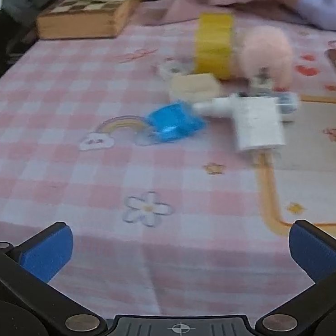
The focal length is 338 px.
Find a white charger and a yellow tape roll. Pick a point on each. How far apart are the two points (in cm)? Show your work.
White charger: pixel (257, 127), depth: about 31.2 cm
Yellow tape roll: pixel (214, 46), depth: about 38.9 cm
Difference in the image plane: about 10.5 cm
Depth difference = 38.9 - 31.2 = 7.7 cm
Distance = sqrt(difference in the image plane^2 + depth difference^2) = sqrt(10.5^2 + 7.7^2) = 13.0 cm
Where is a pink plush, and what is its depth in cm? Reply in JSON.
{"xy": [265, 53], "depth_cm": 37.6}
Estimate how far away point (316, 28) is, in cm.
61.1
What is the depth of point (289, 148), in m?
0.337
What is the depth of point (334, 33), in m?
0.597
